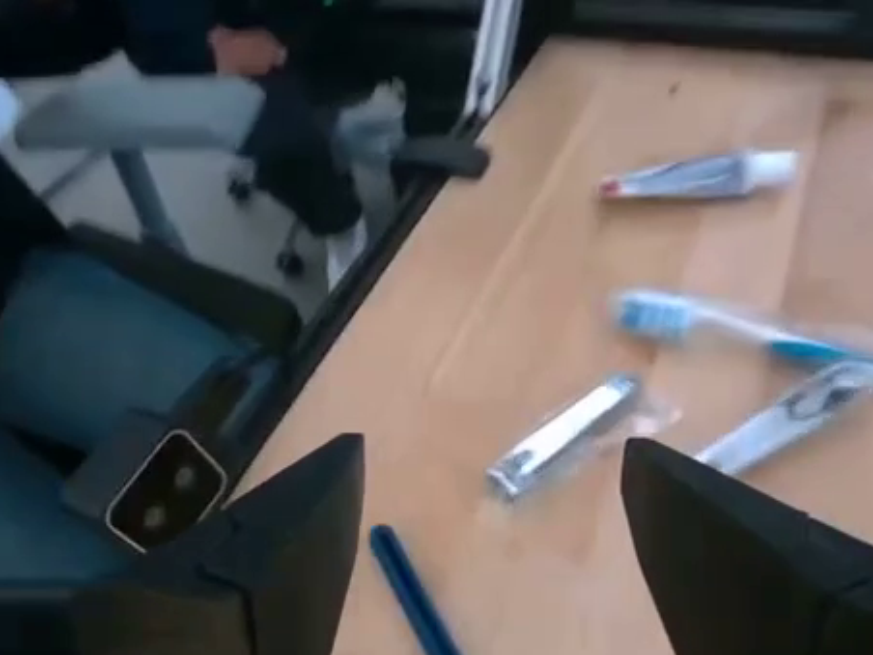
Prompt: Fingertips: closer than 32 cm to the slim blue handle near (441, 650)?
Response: yep

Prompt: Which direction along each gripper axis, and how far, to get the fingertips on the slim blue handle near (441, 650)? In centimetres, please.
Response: 1.2 cm to the left / 11.5 cm down / 6.9 cm forward

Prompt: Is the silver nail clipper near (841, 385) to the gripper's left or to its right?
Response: right

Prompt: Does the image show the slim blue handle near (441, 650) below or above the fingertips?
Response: below

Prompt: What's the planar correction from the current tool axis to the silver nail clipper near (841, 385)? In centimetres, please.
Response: 14.5 cm to the right / 4.3 cm down

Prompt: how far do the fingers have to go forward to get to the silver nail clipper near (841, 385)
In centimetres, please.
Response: 13.1 cm

